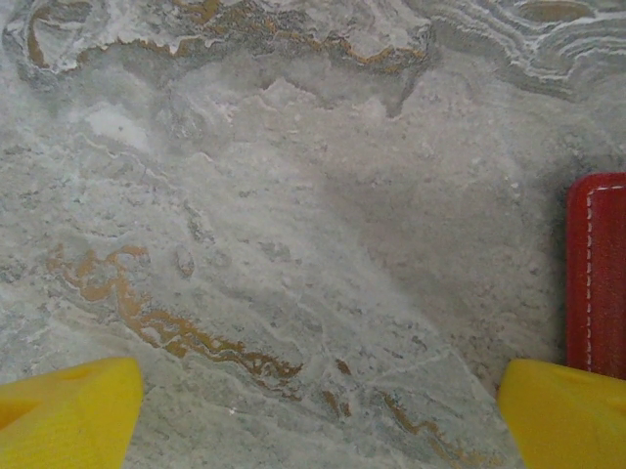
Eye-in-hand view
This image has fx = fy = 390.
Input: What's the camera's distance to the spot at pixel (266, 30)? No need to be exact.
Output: Approx. 9 cm
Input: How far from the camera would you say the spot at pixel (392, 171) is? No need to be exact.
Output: Approx. 9 cm
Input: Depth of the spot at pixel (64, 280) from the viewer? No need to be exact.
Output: Approx. 10 cm
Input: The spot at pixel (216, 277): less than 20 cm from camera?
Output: Yes
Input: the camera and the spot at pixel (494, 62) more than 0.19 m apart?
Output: No
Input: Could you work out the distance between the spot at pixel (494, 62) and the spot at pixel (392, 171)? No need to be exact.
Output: Approx. 3 cm
